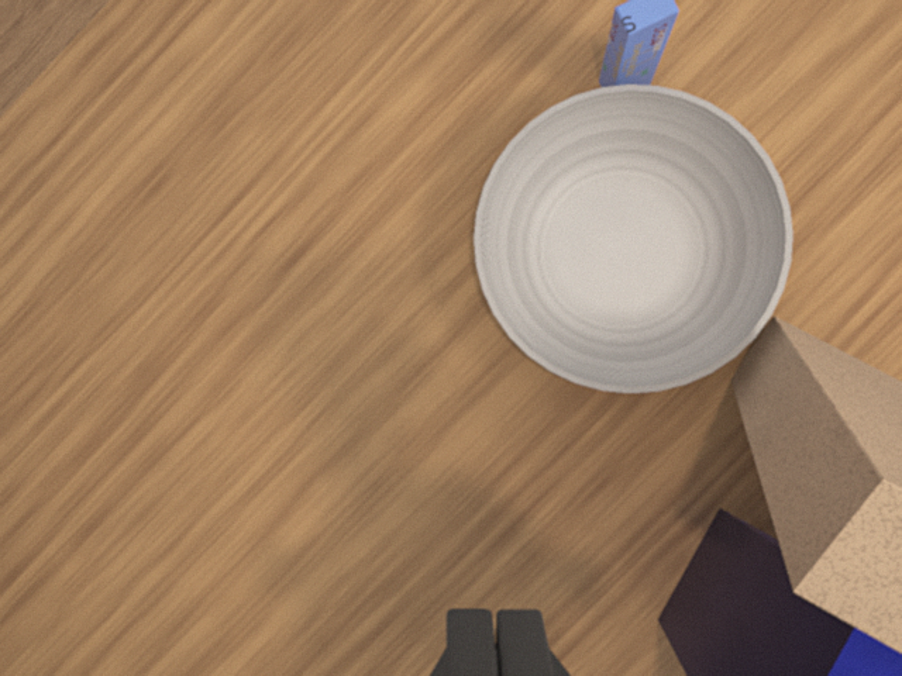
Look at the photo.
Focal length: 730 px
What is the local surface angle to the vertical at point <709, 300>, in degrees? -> 51°
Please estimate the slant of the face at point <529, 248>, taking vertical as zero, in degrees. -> 55°
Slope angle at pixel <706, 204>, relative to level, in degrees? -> 35°
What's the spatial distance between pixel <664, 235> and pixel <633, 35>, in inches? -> 4.0 in
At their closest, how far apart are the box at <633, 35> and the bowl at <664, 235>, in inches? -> 0.2 in
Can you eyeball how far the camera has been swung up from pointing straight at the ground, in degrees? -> 7°
